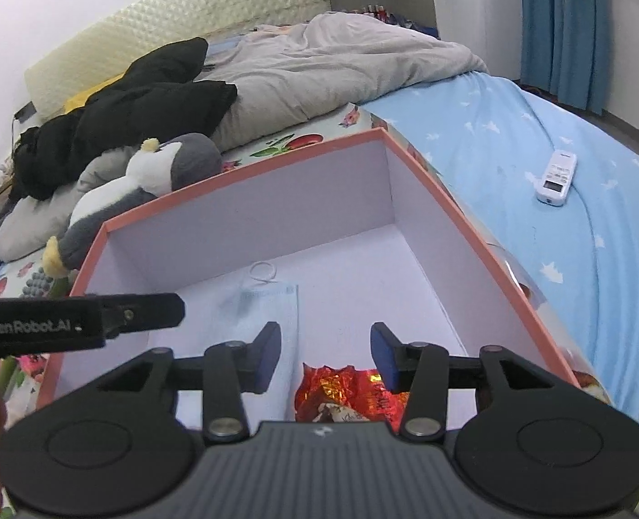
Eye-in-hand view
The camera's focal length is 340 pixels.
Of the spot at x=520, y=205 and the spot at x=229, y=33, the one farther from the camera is the spot at x=229, y=33.
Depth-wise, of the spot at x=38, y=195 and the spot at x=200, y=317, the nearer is the spot at x=200, y=317.
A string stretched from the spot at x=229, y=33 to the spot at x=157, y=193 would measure 1.55 metres.
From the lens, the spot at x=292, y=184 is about 0.32 metres away.
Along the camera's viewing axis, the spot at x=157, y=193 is 0.43 metres out.
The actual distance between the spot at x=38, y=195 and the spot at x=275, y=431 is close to 0.88 metres.
